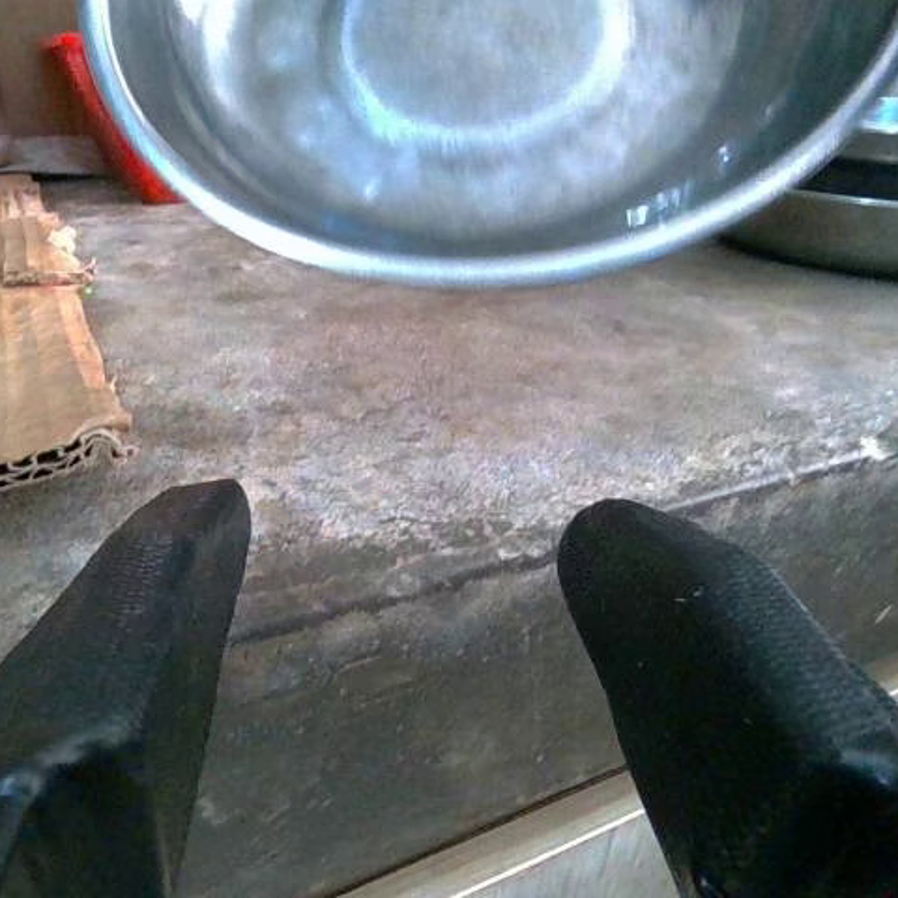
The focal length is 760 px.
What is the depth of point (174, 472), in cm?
15.6
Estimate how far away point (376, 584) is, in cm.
12.8
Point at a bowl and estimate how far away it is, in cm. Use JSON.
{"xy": [504, 131], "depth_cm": 17.1}
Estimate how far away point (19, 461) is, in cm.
12.5
